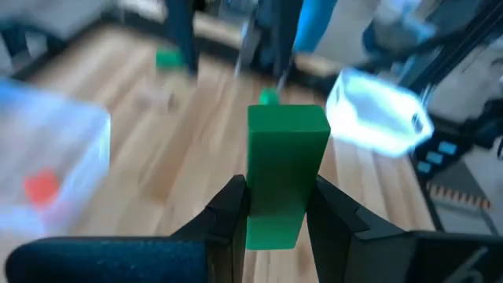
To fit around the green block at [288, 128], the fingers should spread 2.4cm.
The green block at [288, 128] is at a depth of 7.8cm.
